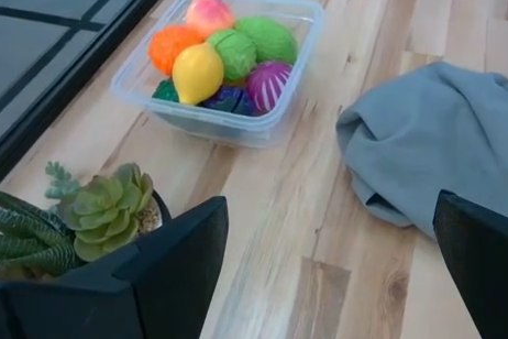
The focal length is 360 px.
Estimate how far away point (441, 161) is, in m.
0.282
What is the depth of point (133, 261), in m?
0.065
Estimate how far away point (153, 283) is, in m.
0.064
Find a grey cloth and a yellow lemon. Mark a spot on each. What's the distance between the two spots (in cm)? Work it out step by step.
Grey cloth: at (464, 132), depth ≈ 28.6 cm
Yellow lemon: at (198, 66), depth ≈ 30.4 cm
Difference in the image plane ≈ 22.7 cm
Depth difference = 30.4 − 28.6 = 1.8 cm
Total distance = √(difference in the image plane² + depth difference²) = √(22.7² + 1.8²) = 22.8 cm
